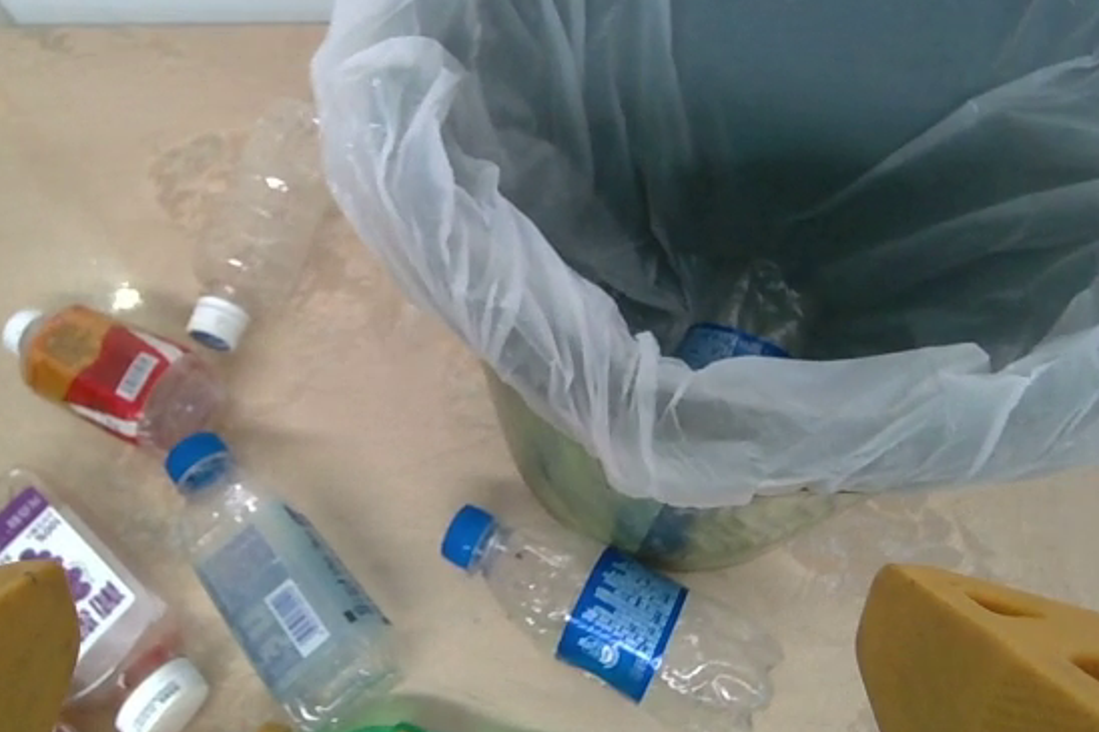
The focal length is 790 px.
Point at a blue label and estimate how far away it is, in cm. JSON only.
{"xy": [628, 610], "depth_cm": 34.1}
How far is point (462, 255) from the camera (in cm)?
18.6
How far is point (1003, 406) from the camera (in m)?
0.154
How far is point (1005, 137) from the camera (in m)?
0.280
